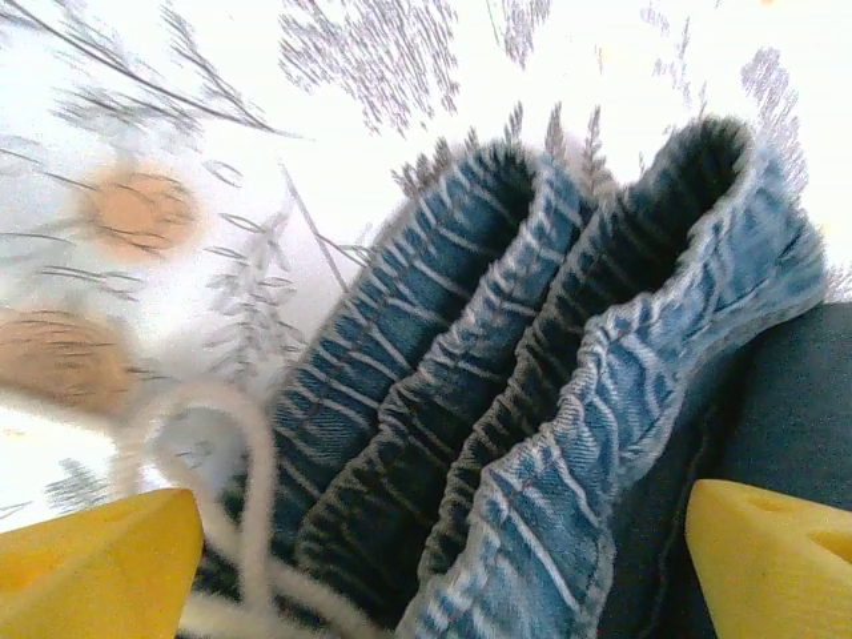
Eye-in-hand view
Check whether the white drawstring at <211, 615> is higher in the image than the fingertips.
No.
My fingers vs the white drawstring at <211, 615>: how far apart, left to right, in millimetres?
Left 47 mm.
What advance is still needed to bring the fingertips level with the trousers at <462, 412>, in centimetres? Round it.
5 cm.
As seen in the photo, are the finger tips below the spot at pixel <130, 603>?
No.
